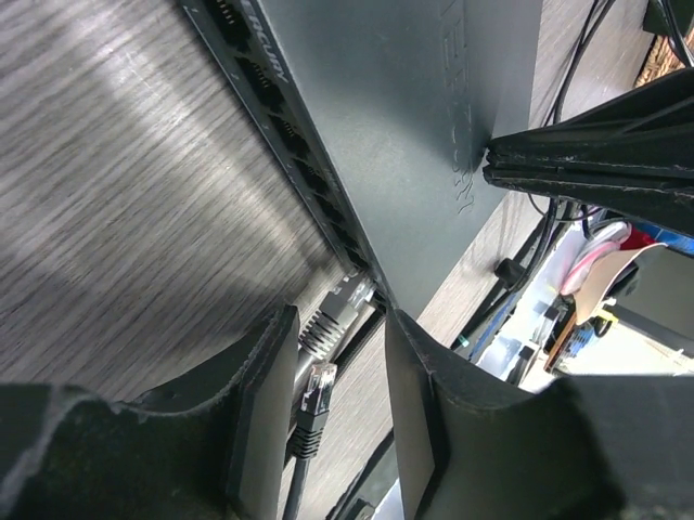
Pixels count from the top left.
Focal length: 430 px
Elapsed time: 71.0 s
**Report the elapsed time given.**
71.0 s

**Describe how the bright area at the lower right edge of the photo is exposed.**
Overexposed, washed-out white

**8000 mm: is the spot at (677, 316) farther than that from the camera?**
No.

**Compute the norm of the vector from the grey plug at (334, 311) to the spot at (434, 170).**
56 mm.

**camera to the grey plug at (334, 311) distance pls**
143 mm.

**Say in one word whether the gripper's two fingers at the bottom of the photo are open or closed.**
Open

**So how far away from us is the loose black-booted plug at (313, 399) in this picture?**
186 mm.

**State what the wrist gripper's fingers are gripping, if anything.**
Nothing clearly gripped

